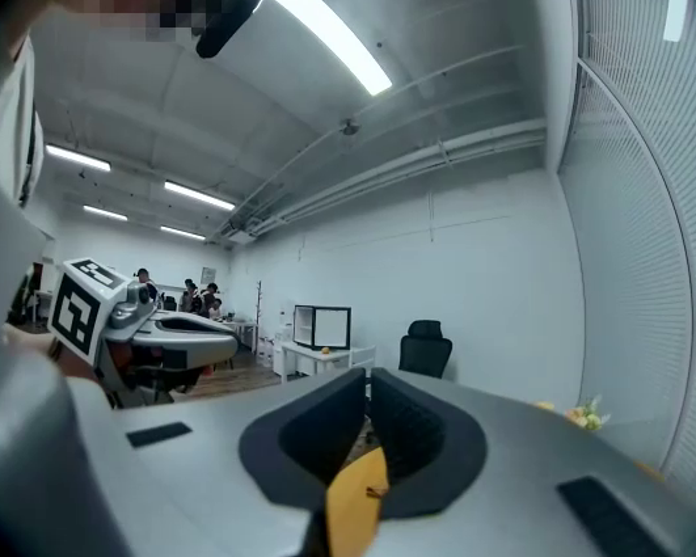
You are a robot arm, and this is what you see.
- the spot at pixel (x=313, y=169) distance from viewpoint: 9.7 feet
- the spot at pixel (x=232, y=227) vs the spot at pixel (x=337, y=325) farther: The spot at pixel (x=232, y=227)
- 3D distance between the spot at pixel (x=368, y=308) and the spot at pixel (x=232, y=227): 12.7 feet
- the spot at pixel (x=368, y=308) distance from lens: 8.1 feet
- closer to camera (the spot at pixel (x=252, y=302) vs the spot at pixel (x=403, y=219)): The spot at pixel (x=403, y=219)
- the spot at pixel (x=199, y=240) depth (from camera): 17.2 feet
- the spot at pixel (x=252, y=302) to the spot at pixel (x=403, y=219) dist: 13.3 feet
